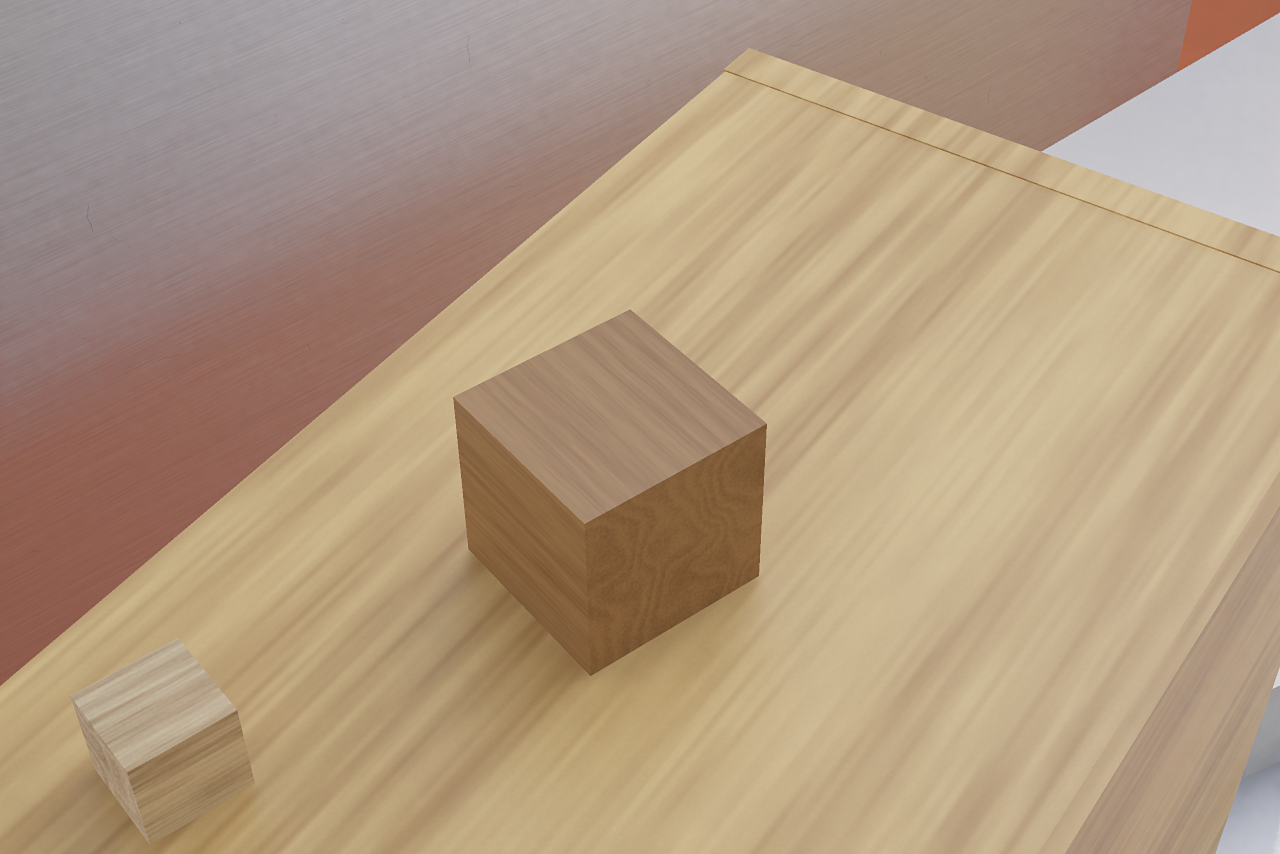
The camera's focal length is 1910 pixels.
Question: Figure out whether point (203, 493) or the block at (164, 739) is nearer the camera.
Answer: The block at (164, 739).

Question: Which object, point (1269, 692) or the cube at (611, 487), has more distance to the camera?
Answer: Point (1269, 692).

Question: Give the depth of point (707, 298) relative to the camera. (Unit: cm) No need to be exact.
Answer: 47 centimeters.

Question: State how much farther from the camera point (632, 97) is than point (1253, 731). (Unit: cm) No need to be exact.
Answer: 43 centimeters.

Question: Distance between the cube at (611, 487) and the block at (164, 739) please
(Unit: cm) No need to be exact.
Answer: 9 centimeters.

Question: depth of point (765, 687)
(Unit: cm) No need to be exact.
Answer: 38 centimeters.

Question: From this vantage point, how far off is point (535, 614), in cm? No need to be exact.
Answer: 40 centimeters.

